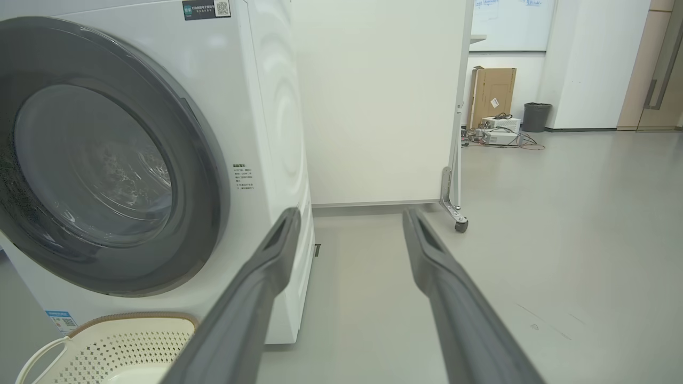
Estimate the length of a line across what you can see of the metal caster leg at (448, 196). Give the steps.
Real size ≈ 23.5 cm
Endpoints: (442, 177), (460, 232)
Size in pixels = √((460 - 442)² + (232 - 177)²) = 58 px
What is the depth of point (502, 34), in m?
2.556
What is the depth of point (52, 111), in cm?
40.7
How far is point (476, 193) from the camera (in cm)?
132.4
